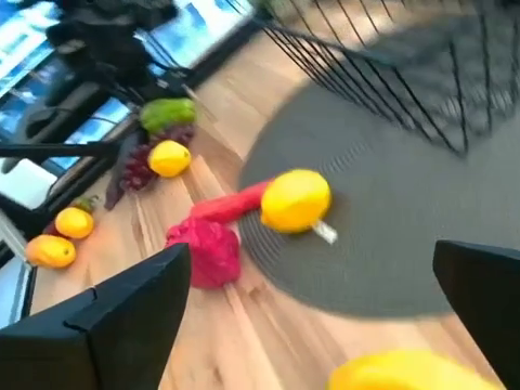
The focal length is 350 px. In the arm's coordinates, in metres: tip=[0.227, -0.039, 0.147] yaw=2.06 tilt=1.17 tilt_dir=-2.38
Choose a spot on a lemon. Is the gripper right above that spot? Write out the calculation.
Lemon: pixel (295, 200)
Spot straight below the gripper: (432, 368)
Offset right in the picture ~ -0.077 m
Offset up in the picture ~ 0.149 m
Picture right, in the arm's axes = (cos(yaw), sin(yaw)) = (cos(2.06), sin(2.06)) = (-0.470, 0.883)
Picture up, in the arm's axes = (-sin(yaw), cos(yaw)) = (-0.883, -0.470)
Move = offset right * picture right + offset up * picture up = -0.077 * (-0.470, 0.883) + 0.149 * (-0.883, -0.470) = (-0.095, -0.138) m
Target = tip + move = (0.227, -0.039) + (-0.095, -0.138) = (0.132, -0.177) m
Length of the move = sqrt((-0.095)**2 + (-0.138)**2) = 0.168 m
Lined up (within 0.02 m)? 0.168 >= 0.02, so no
